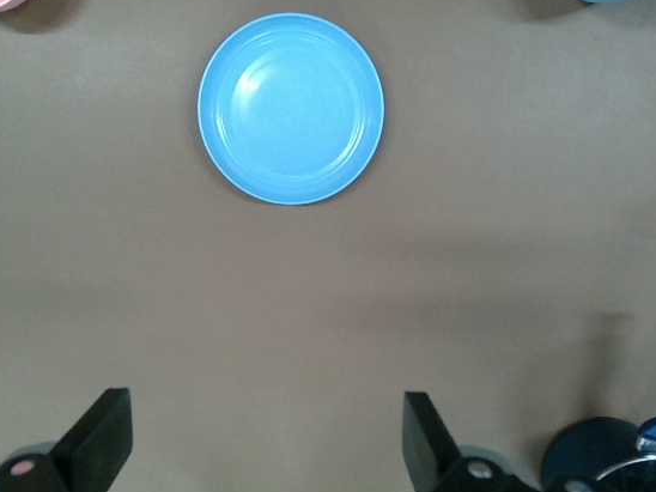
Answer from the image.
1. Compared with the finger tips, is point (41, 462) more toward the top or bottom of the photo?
bottom
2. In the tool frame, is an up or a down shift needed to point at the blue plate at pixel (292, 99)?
up
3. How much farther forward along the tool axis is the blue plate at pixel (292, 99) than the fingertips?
36.1 centimetres
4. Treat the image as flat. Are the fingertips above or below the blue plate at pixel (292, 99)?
below
